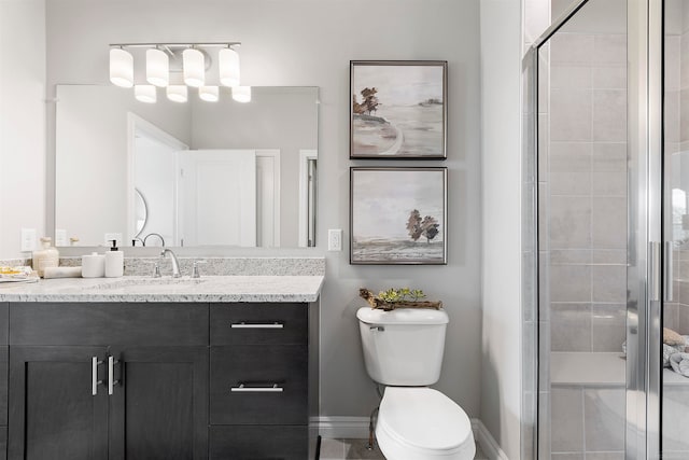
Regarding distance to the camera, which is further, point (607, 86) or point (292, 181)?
point (292, 181)

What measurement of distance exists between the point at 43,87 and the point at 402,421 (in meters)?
2.40

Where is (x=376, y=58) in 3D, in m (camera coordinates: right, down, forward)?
(0.17, -0.91, 2.18)

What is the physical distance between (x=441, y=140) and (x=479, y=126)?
226 millimetres

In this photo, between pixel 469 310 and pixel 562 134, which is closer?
pixel 562 134

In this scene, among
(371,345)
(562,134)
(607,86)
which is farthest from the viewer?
(371,345)

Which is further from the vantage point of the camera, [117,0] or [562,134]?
[117,0]

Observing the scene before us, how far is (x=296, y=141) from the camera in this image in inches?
85.4

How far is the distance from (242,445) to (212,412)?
166 millimetres

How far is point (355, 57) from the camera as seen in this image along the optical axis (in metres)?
2.19

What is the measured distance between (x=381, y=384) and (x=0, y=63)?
7.67 feet

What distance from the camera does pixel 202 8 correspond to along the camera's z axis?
86.5 inches

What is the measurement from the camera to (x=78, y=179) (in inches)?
85.6

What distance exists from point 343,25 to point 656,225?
1764 millimetres

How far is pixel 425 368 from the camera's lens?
6.25ft

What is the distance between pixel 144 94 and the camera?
218 centimetres

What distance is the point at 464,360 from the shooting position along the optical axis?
219cm

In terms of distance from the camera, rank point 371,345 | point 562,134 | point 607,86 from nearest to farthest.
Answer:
1. point 607,86
2. point 562,134
3. point 371,345

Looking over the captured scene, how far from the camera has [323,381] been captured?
2193mm

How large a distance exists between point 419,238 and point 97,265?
1.65 m

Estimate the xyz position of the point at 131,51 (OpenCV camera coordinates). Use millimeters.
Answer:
(-1134, -953, 2195)

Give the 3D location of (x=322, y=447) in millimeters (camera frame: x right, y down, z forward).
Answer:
(-111, 1097, 2076)

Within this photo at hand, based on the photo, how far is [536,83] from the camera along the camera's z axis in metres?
1.63
